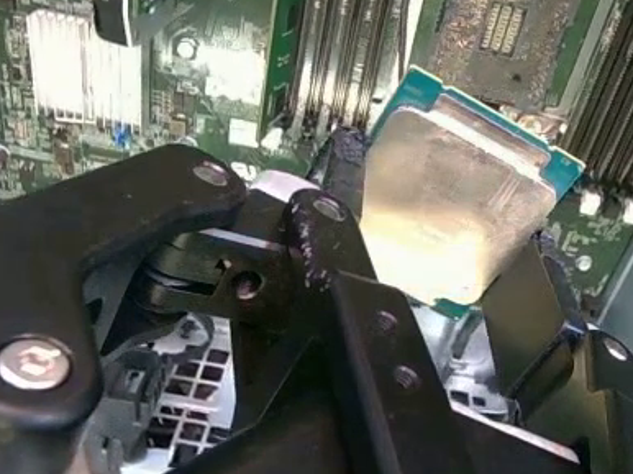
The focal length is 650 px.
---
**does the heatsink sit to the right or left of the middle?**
left

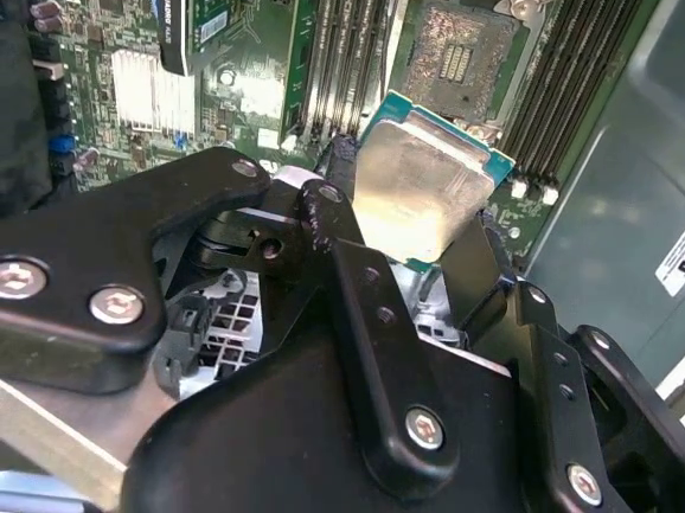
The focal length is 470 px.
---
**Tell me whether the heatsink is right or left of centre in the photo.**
left

